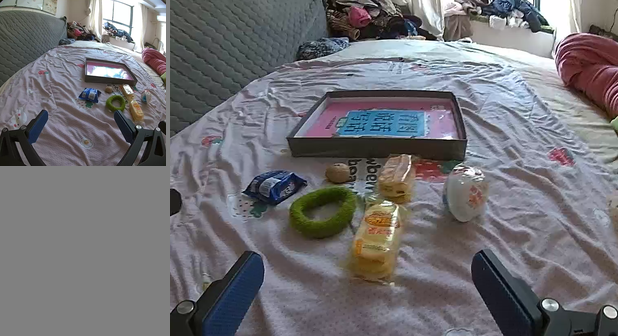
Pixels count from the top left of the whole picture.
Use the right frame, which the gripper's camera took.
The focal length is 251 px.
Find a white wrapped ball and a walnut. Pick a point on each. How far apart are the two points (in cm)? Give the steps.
White wrapped ball: at (465, 193), depth ≈ 23.9 cm
Walnut: at (338, 173), depth ≈ 35.1 cm
Difference in the image plane ≈ 14.2 cm
Depth difference = 35.1 - 23.9 = 11.2 cm
Distance = √(difference in the image plane² + depth difference²) = √(14.2² + 11.2²) = 18.1 cm
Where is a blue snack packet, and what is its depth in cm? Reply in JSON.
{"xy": [274, 187], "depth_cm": 31.5}
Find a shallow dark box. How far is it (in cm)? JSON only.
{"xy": [372, 148], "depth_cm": 39.2}
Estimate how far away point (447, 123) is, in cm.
46.2
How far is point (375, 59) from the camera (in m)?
0.928
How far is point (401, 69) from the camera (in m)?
0.784
